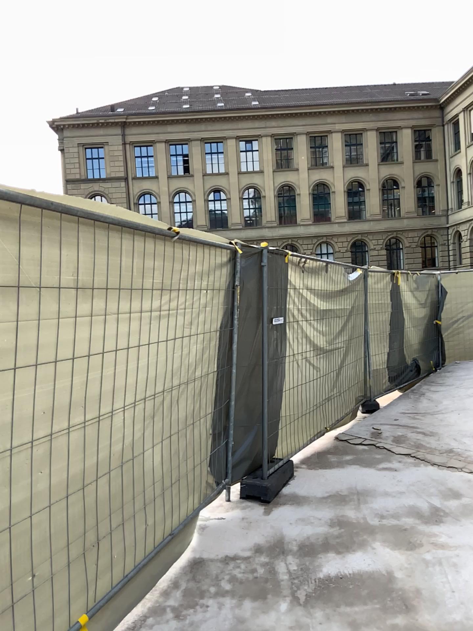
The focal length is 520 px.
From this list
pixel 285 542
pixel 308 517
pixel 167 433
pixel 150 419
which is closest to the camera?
pixel 150 419

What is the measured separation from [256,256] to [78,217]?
2.06m

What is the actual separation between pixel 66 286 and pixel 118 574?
1.48 m

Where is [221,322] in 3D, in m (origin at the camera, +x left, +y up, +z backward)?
(0.12, -0.07, -3.88)

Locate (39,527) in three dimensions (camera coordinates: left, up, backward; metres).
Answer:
(0.78, -0.84, -2.07)

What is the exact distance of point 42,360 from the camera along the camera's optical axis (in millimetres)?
2029

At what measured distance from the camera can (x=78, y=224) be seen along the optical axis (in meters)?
2.19

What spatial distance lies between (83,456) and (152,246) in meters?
1.11

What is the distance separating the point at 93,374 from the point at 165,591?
1.31 meters

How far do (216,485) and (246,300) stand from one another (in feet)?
4.65

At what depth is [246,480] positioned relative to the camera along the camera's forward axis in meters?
4.19

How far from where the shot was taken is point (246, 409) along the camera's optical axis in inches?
165

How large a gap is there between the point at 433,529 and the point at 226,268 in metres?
2.26

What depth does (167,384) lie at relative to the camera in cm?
308

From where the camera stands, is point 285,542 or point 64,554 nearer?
point 64,554

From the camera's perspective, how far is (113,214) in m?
2.38

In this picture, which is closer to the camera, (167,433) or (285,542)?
(167,433)

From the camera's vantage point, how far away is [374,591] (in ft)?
9.00

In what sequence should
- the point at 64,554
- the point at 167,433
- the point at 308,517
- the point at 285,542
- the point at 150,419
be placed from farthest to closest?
the point at 308,517 > the point at 285,542 > the point at 167,433 > the point at 150,419 > the point at 64,554

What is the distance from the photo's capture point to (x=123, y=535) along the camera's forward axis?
2650 millimetres

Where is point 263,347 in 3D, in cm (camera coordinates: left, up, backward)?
(-21, -28, -428)

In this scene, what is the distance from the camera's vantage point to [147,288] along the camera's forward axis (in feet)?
9.09
